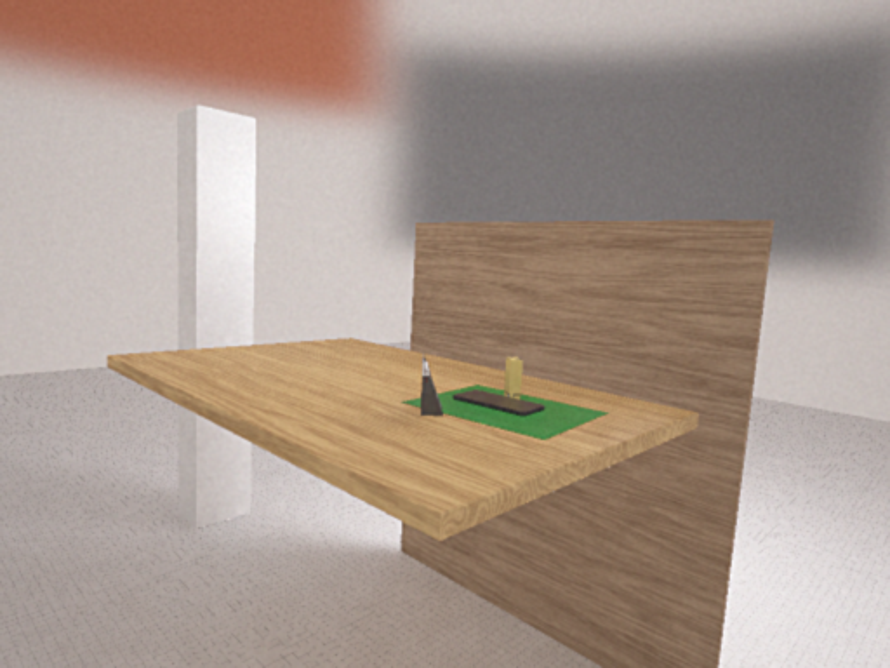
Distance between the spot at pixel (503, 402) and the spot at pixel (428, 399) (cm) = 14.8
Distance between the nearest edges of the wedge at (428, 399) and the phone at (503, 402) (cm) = 5.4
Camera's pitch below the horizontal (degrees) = 7
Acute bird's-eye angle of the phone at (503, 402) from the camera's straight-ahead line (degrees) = 51
